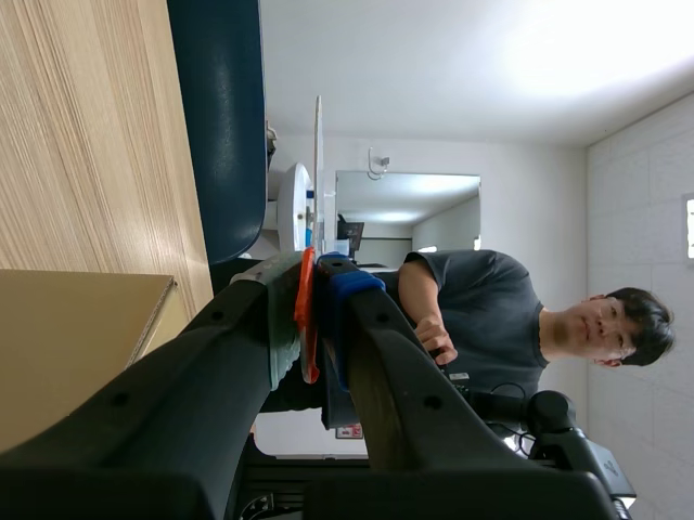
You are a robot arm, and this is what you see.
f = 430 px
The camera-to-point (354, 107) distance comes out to 2.35 metres.
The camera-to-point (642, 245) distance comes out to 2.27 metres.
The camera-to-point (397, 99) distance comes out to 2.22 metres.
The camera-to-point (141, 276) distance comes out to 0.18 metres.
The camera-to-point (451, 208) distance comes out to 3.08 metres.
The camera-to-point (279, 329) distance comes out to 0.11 metres.
